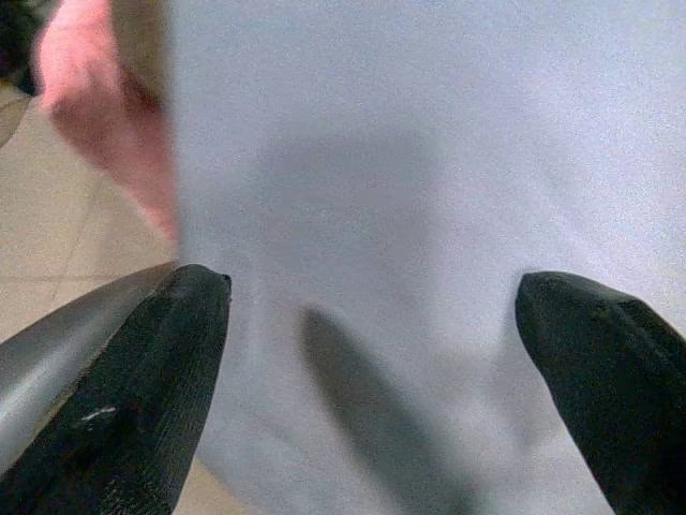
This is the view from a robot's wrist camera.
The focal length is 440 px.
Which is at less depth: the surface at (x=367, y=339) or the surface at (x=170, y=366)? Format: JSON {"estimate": "surface at (x=170, y=366)"}
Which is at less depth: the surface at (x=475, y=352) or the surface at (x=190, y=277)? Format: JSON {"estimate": "surface at (x=190, y=277)"}
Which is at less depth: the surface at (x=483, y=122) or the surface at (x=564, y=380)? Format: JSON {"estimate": "surface at (x=564, y=380)"}
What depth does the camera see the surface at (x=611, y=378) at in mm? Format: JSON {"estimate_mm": 71}
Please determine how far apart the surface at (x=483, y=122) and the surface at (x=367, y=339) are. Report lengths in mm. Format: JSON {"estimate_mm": 68}
